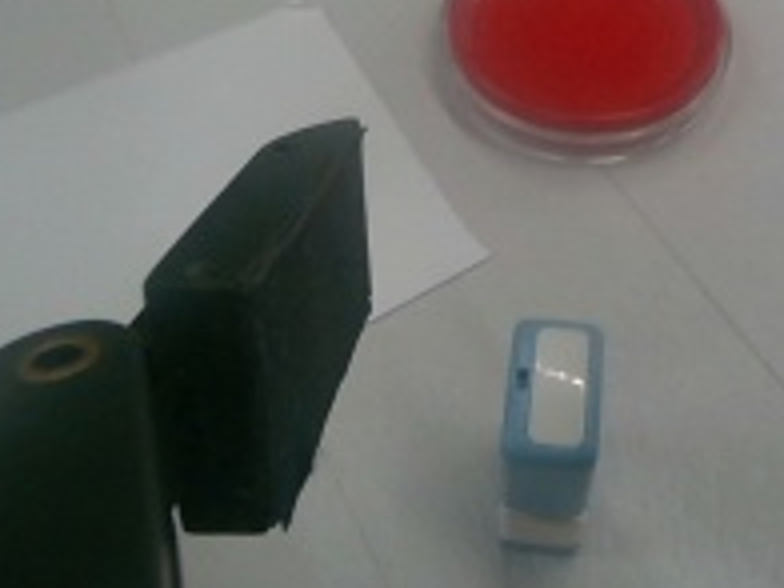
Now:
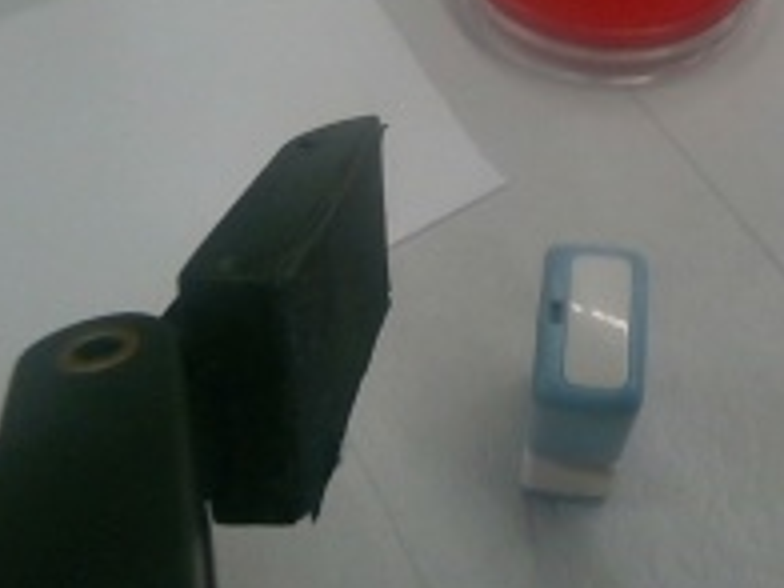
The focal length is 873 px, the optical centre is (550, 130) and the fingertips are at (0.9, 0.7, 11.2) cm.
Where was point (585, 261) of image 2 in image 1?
[550, 333]
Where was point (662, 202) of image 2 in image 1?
[631, 272]
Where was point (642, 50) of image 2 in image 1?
[615, 131]
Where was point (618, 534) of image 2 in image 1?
[588, 583]
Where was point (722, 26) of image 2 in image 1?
[688, 108]
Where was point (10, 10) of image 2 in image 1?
[34, 95]
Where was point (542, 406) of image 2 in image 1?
[511, 463]
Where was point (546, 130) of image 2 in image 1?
[525, 206]
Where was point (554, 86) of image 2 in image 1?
[533, 165]
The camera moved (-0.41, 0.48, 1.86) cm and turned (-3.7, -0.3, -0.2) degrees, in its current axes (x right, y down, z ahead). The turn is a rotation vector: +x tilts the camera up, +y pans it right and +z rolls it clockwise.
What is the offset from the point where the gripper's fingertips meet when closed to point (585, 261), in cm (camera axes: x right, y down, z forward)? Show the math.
Match in image 1: (550, 333)
Lens distortion: small
Without the rotation = (550, 333) rotated by (3.7, 0.3, 0.2) degrees = (554, 274)
Shift in x = 554 − 585 = -31 px
Pixels from centre = 554 − 550 = 4 px
Depth = (focal length × move right − pixels from centre × move ahead) / shift = (873 × (-0.41) − 4 × 1.86) / (-31) = (-357.93 − 7.44) / (-31) = -365.37 / (-31) = 11.8 cm
Right of the camera = (x − centre x) × depth / focal length = (585 − 550) × 11.8 / 873 = 0.5 cm
Down from the camera = (y − centre y) × depth / focal length = (261 − 130) × 11.8 / 873 = 1.8 cm
Offset = (right, down, depth) − fingertips = (0.5, 1.8, 11.8) − (0.9, 0.7, 11.2) = (-0.4, 1.1, 0.6) cm
Between the fingers? maybe
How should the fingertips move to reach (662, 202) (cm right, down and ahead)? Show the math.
Match in image 1: (631, 272)
Lens distortion: small
Without the rotation = (631, 272) rotated by (3.7, 0.3, 0.2) degrees = (635, 215)
Shift in x = 635 − 662 = -27 px
Pixels from centre = 635 − 550 = 85 px
Depth = (focal length × move right − pixels from centre × move ahead) / shift = (873 × (-0.41) − 85 × 1.86) / (-27) = (-357.93 − 158.1) / (-27) = -516.03 / (-27) = 19.1 cm
Right of the camera = (x − centre x) × depth / focal length = (662 − 550) × 19.1 / 873 = 2.5 cm
Down from the camera = (y − centre y) × depth / focal length = (202 − 130) × 19.1 / 873 = 1.6 cm
Offset = (right, down, depth) − fingertips = (2.5, 1.6, 19.1) − (0.9, 0.7, 11.2) = (1.6, 0.9, 7.9) cm
Between the fingers? no
